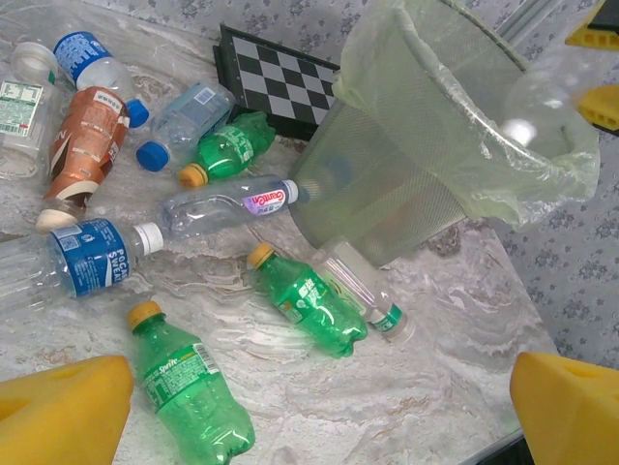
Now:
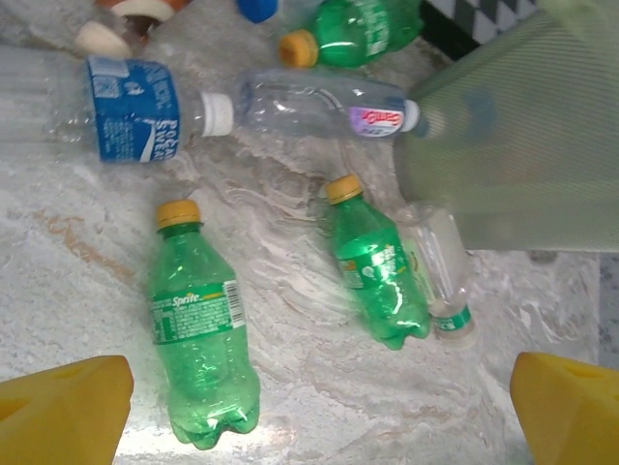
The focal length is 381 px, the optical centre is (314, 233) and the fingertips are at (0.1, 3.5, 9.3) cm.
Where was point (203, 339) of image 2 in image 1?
[190, 388]
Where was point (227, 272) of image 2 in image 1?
[193, 338]
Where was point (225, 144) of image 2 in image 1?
[164, 258]
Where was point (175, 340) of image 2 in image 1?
[170, 398]
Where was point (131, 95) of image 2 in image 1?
[87, 242]
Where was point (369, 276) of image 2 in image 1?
[303, 306]
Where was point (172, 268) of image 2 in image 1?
[152, 350]
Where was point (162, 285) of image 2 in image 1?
[148, 365]
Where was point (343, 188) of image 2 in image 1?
[260, 253]
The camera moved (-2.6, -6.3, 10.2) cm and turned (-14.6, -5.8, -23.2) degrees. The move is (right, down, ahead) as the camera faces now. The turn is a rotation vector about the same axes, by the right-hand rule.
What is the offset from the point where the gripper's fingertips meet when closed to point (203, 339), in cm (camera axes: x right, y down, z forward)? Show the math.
Match in image 1: (190, 388)
Lens distortion: small
With the camera's turn undone = (190, 388) rotated by (14.6, 5.8, 23.2) degrees = (208, 235)
Parallax in y = 235 - 339 = -104 px
Pixels from centre = 235 - 233 = 2 px
Depth = (focal length * move down - pixels from centre * move ahead) / parallax = (381 * (-6.3) - 2 * 10.2) / (-104) = (-2400.3 - 20.4) / (-104) = -2420.7 / (-104) = 23.3 cm
Right of the camera = (x - centre x) * depth / focal length = (203 - 314) * 23.3 / 381 = -6.8 cm
Down from the camera = (y - centre y) * depth / focal length = (339 - 233) * 23.3 / 381 = 6.5 cm
From the fingertips = (right, down, depth) - fingertips = (-6.8, 6.5, 23.3) - (0.1, 3.5, 9.3) = (-6.9, 3.0, 14.0) cm
Between the fingers? no
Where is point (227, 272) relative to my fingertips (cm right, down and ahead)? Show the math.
Match in image 1: (193, 338)
Lens distortion: small
With the camera's turn undone = (193, 338) rotated by (14.6, 5.8, 23.2) degrees = (225, 194)
Parallax in y = 194 - 272 = -78 px
Pixels from centre = 194 - 233 = -39 px
Depth = (focal length * move down - pixels from centre * move ahead) / parallax = (381 * (-6.3) - (-39) * 10.2) / (-78) = (-2400.3 - (-397.8)) / (-78) = -2002.5 / (-78) = 25.7 cm
Right of the camera = (x - centre x) * depth / focal length = (227 - 314) * 25.7 / 381 = -5.9 cm
Down from the camera = (y - centre y) * depth / focal length = (272 - 233) * 25.7 / 381 = 2.6 cm
From the fingertips = (right, down, depth) - fingertips = (-5.9, 2.6, 25.7) - (0.1, 3.5, 9.3) = (-6.0, -0.9, 16.4) cm
Between the fingers? no
